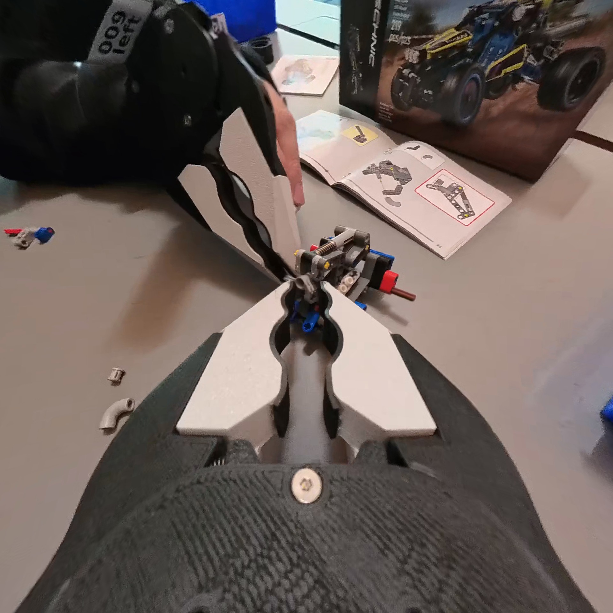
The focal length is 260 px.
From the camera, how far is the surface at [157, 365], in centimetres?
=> 17.8
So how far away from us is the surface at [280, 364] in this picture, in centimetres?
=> 8.2
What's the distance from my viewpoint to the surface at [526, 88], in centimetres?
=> 20.9
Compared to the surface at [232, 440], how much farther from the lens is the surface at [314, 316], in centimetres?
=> 10.1
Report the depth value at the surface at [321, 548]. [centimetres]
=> 4.2
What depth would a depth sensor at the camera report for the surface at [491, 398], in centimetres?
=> 15.5
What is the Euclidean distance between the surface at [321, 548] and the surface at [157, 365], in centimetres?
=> 17.2
